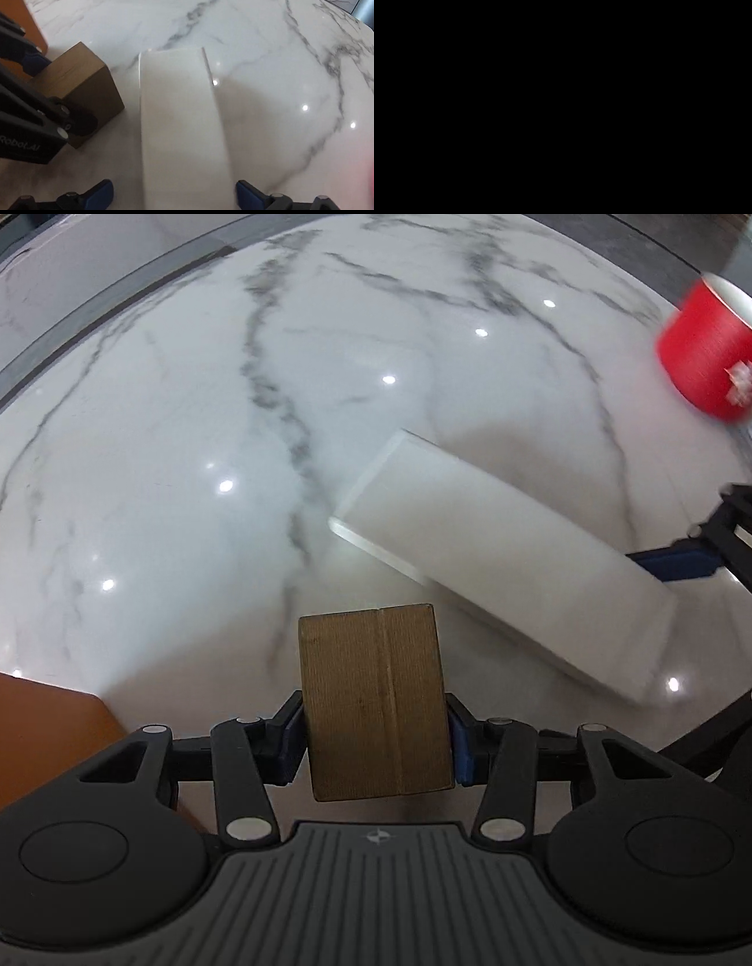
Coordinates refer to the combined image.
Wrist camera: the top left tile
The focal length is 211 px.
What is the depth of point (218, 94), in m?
0.189
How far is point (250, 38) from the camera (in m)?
0.222
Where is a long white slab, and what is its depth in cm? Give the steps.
Position in the image: (181, 124)
Edge pixels: (141, 151), (226, 142)
Apparent span = sqrt((226 - 141)**2 + (151 - 142)**2) = 85 px
Actual span ~ 5.5 cm
Distance = focal length * actual span / apparent span = 211 * 5.5 / 85 = 13.7 cm
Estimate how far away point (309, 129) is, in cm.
17.5
